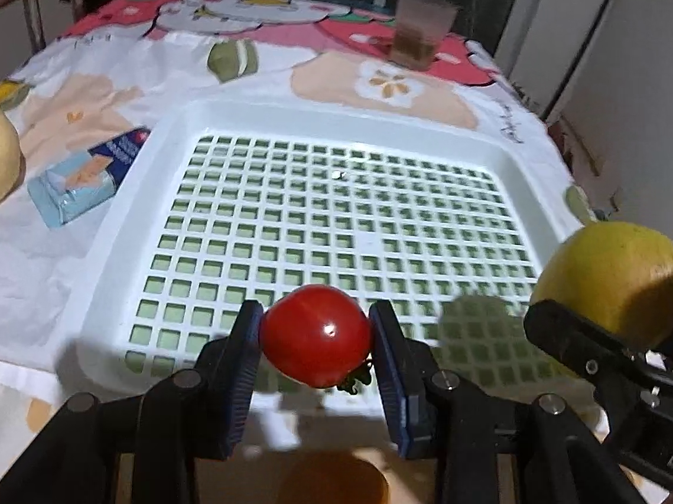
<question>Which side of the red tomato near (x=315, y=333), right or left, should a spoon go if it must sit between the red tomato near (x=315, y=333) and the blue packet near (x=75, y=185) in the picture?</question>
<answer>left</answer>
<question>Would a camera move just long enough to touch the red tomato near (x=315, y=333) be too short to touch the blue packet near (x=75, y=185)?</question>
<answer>yes</answer>
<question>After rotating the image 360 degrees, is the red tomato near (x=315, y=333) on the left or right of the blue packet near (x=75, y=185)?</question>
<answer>right</answer>
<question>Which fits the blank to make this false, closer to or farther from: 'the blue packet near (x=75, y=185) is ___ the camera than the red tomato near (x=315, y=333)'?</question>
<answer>closer to</answer>
